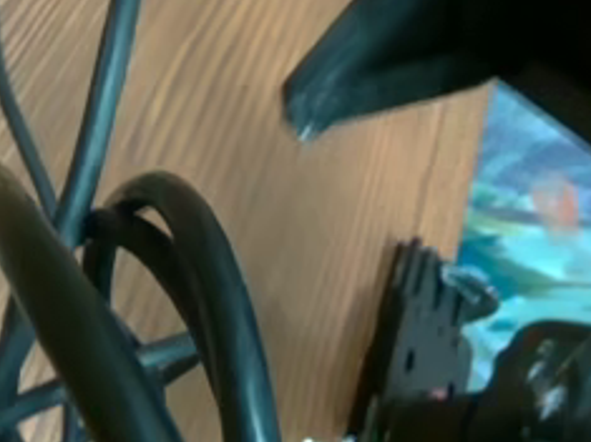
the spot at x=411, y=91 depth from viewpoint (mm):
221
the spot at x=333, y=199 depth from viewpoint (mm):
543
the spot at x=544, y=111 depth from viewpoint (mm):
236
the spot at x=569, y=269 depth from viewpoint (mm):
1196
